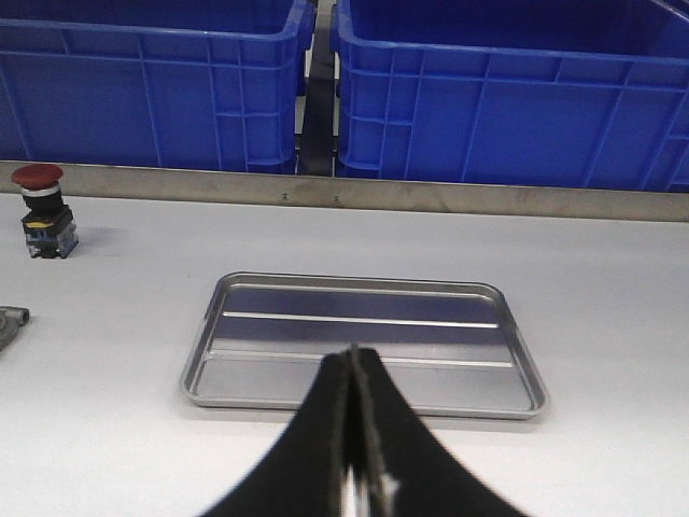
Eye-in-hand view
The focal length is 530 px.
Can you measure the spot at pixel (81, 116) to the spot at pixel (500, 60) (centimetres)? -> Around 42.1 centimetres.
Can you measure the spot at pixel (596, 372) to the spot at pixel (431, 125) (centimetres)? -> Around 28.8 centimetres.
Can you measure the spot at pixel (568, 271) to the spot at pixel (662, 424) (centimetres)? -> Around 18.2 centimetres.
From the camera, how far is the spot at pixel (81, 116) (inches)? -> I'd estimate 21.6 inches.
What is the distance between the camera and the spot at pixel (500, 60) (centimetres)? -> 50.7 centimetres.
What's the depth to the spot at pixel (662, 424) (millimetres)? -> Its depth is about 344 millimetres.
